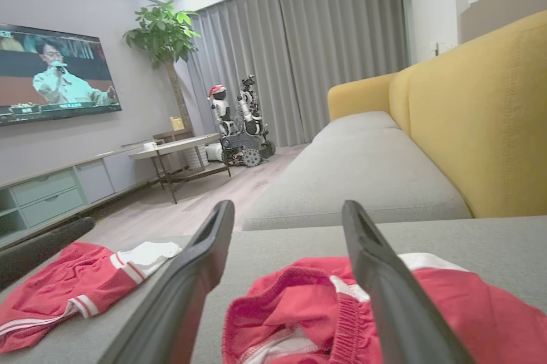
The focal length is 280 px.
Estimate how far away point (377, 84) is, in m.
2.63
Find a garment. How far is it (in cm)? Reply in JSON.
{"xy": [484, 319], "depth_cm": 17.6}
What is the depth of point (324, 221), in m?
0.66
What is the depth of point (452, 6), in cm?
152.0
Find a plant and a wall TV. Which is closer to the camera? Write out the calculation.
Plant: pixel (164, 29), depth: about 306.5 cm
Wall TV: pixel (28, 68), depth: about 200.0 cm
Compare the depths: 200.0 < 306.5
Closer: wall TV
